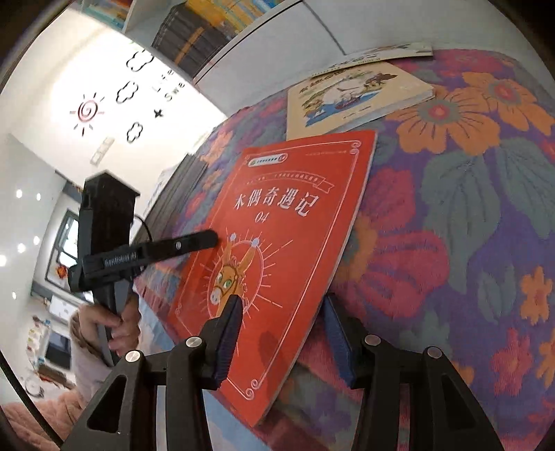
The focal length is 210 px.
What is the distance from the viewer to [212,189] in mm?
307

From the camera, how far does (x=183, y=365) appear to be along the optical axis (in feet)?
0.20

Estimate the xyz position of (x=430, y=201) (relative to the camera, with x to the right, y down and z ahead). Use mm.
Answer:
(88, -26, 100)

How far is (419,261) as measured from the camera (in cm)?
9.3

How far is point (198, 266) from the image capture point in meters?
0.21

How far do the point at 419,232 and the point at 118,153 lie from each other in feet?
6.23

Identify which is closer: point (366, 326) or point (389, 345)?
point (389, 345)

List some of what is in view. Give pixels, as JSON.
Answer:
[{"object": "thinner booklet", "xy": [385, 52]}]

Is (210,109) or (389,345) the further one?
(210,109)

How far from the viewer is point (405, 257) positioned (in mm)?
99

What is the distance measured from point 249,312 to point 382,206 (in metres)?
0.11

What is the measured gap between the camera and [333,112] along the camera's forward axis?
0.19 meters

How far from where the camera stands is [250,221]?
18.7 cm

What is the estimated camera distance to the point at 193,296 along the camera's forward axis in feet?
0.66

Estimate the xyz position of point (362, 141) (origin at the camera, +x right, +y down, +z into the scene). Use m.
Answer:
(0.066, -0.084, 0.147)

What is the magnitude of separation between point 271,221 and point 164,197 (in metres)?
0.27

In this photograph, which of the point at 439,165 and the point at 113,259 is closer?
the point at 439,165

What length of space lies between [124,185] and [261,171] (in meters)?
0.17
